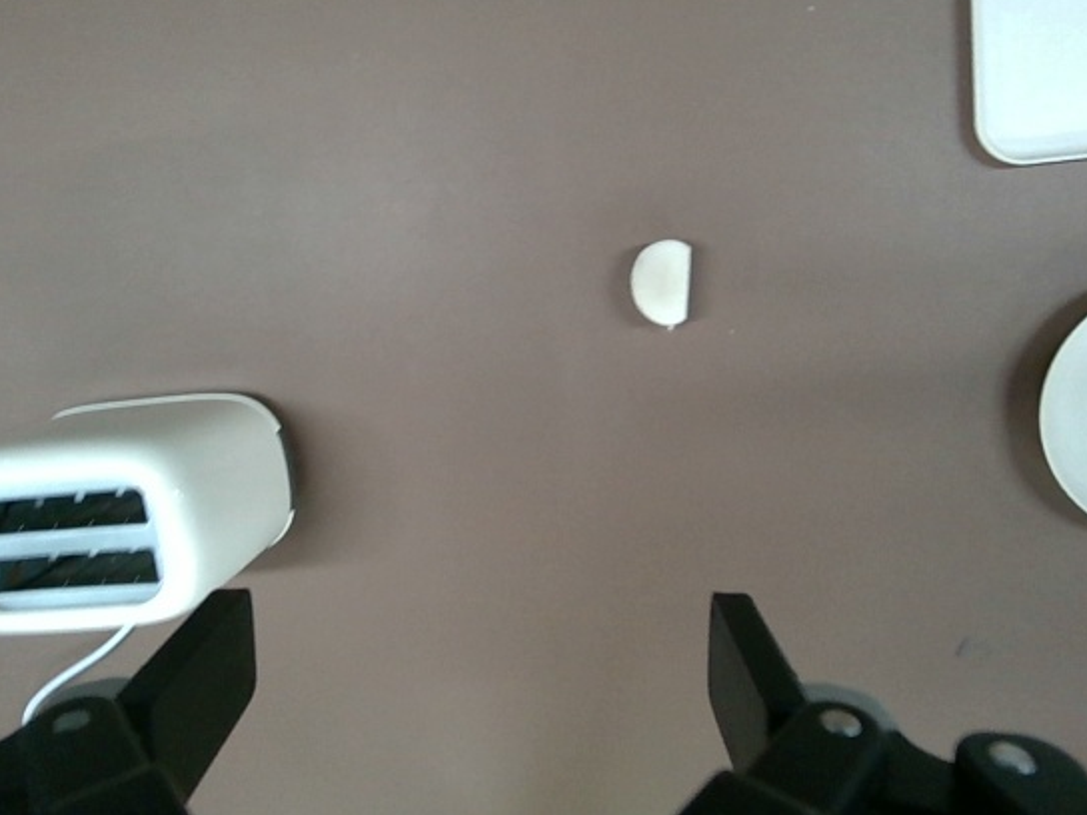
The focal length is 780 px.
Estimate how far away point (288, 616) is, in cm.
67.9
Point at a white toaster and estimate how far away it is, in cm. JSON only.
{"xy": [82, 514], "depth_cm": 56.0}
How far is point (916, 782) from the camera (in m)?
0.100
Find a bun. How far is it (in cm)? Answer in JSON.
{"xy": [662, 284], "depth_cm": 59.0}
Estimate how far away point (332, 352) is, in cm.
64.1
